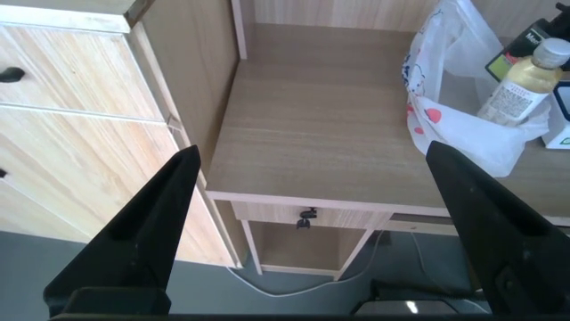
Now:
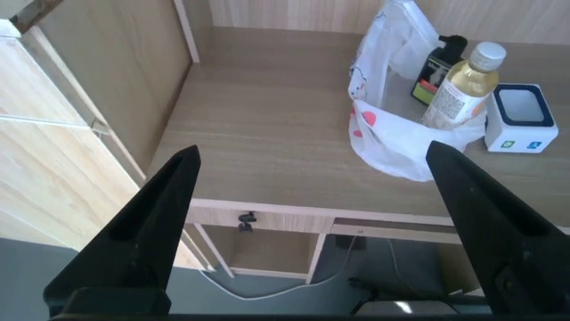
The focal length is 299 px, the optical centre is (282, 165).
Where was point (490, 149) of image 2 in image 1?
[548, 146]
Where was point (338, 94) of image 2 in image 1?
[389, 91]
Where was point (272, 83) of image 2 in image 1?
[322, 80]
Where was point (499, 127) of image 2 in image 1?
[560, 123]
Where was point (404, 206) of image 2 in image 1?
hidden
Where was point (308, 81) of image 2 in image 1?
[357, 78]
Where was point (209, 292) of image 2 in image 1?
[238, 289]
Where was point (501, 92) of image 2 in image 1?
[560, 89]
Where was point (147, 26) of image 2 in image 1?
[210, 22]
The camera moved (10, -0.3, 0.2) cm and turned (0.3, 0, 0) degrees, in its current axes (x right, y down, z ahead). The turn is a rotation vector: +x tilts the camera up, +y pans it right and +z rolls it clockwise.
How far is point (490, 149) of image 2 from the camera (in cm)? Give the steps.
In image 1: (548, 146)
Lens distortion: small
Without the rotation = (548, 146) rotated by (-0.3, 0, 0) degrees = (548, 148)
Parallax in x = 548 - 490 = 58 px
Pixels from centre = 548 - 282 = 266 px
Depth = (focal length × move right - pixels from centre × move ahead) / parallax = (299 × 10 - 266 × 0.2) / 58 = (2990 - 53.2) / 58 = 2936.8 / 58 = 50.6 cm
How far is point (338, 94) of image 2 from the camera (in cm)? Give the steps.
In image 1: (389, 91)
Lens distortion: small
Without the rotation = (389, 91) rotated by (-0.3, 0, 0) degrees = (389, 93)
Parallax in x = 389 - 338 = 51 px
Pixels from centre = 389 - 282 = 107 px
Depth = (focal length × move right - pixels from centre × move ahead) / parallax = (299 × 10 - 107 × 0.2) / 51 = (2990 - 21.4) / 51 = 2968.6 / 51 = 58.2 cm
